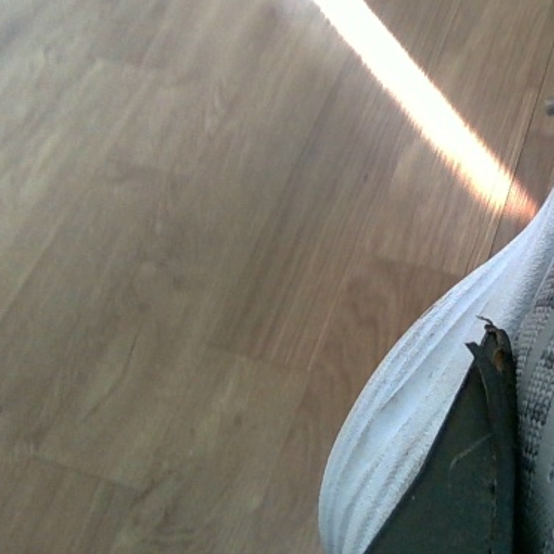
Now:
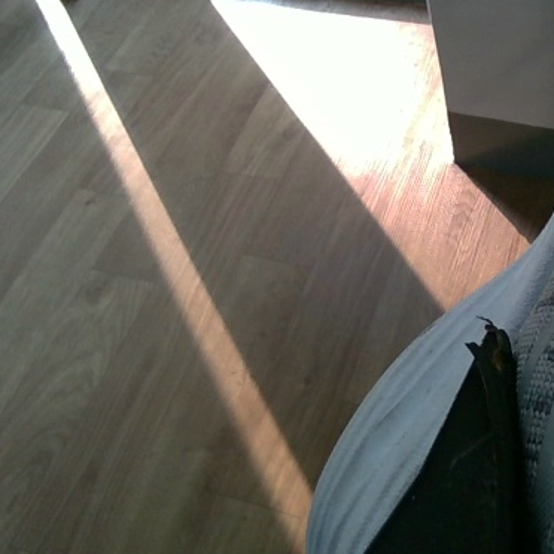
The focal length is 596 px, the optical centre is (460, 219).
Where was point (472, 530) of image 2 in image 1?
on the gripper
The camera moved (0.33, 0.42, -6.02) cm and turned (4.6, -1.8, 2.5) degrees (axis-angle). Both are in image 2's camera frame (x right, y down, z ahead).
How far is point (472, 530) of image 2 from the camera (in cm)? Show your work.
In image 1: it moves with the camera, so can't triangulate
Depth by eye ≈ 6.1 cm
